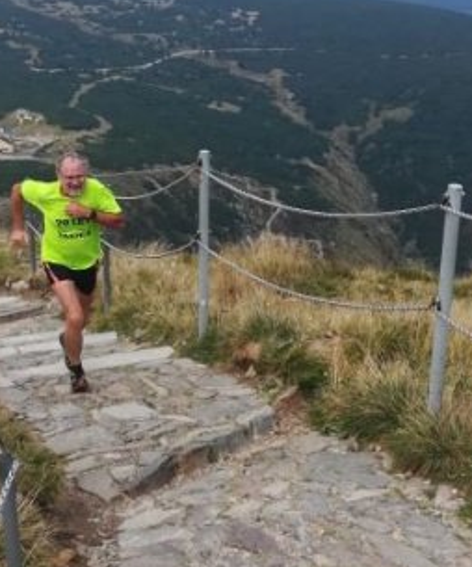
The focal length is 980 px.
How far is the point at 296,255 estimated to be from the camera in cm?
1228

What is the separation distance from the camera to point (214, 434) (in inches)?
262

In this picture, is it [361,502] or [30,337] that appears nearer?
[361,502]

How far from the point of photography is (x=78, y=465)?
247 inches

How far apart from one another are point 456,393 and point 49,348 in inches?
165

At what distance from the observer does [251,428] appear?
6856 millimetres

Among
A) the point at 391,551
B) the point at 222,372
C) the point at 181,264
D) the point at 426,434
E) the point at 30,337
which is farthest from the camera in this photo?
the point at 181,264

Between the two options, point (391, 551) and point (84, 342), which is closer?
point (391, 551)

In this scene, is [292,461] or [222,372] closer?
[292,461]

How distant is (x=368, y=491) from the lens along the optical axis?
19.1ft

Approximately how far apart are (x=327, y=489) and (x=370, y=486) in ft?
0.88

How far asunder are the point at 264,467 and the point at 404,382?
113 centimetres

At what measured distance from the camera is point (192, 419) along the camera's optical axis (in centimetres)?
697

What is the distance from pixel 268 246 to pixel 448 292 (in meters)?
6.30

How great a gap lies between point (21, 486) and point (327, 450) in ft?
6.99

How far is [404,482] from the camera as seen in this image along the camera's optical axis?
5949mm

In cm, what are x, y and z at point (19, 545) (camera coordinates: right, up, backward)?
(-89, -108, -396)

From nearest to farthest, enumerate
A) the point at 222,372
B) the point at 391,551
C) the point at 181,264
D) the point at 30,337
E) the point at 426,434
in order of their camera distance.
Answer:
the point at 391,551 → the point at 426,434 → the point at 222,372 → the point at 30,337 → the point at 181,264

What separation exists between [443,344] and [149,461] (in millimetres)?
2012

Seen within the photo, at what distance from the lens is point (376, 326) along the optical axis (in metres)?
7.83

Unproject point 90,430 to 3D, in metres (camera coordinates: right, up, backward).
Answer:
(-1.03, -1.04, -6.87)

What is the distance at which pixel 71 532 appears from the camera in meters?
5.43

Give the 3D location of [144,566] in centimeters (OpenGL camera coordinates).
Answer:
(-49, -149, -508)
